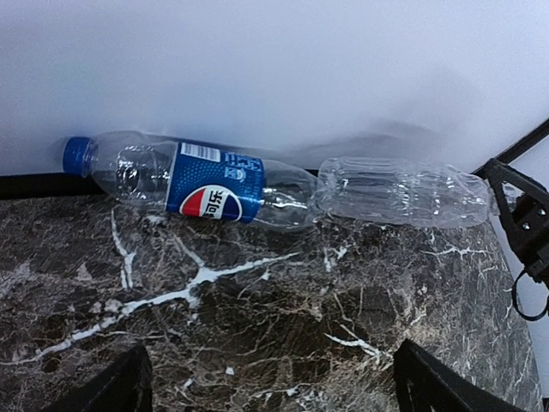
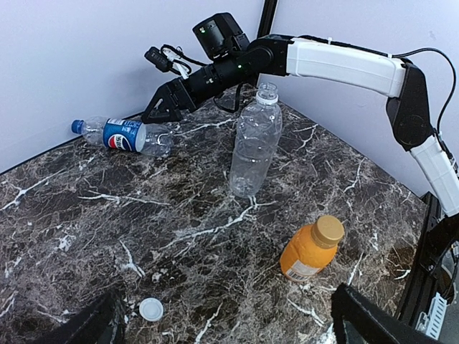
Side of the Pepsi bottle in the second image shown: left.
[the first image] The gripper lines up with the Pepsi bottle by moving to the left.
